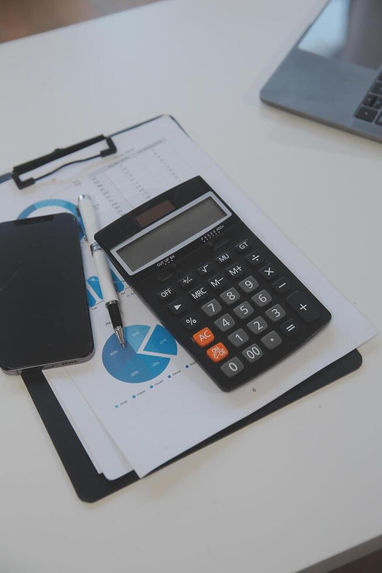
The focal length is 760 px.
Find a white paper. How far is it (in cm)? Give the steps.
Location: (88, 426)
Opposite edges: (48, 370), (120, 476)
Size in the image = sqrt((120 - 48)**2 + (476 - 370)**2) = 128 px
Physical size ~ 9.6 cm
Distance = focal length * physical size / size in the image = 760 * 9.6 / 128 = 57.0 cm
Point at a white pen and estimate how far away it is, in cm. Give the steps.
Location: (101, 266)
Opposite edges: (82, 194), (124, 347)
Size in the image = sqrt((124 - 82)**2 + (347 - 194)**2) = 159 px
Physical size ~ 13.0 cm
Distance = focal length * physical size / size in the image = 760 * 13.0 / 159 = 62.1 cm
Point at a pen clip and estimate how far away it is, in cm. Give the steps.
Location: (81, 223)
Opposite edges: (76, 205), (87, 242)
Size in the image = sqrt((87 - 76)**2 + (242 - 205)**2) = 39 px
Physical size ~ 3.4 cm
Distance = focal length * physical size / size in the image = 760 * 3.4 / 39 = 66.3 cm
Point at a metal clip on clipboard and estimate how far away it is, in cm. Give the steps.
Location: (59, 156)
Opposite edges: (12, 177), (113, 141)
Size in the image = sqrt((113 - 12)**2 + (177 - 141)**2) = 107 px
Physical size ~ 9.9 cm
Distance = focal length * physical size / size in the image = 760 * 9.9 / 107 = 70.3 cm
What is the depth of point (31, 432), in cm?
57.9
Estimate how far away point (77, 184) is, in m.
0.704
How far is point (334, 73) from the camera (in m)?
0.735
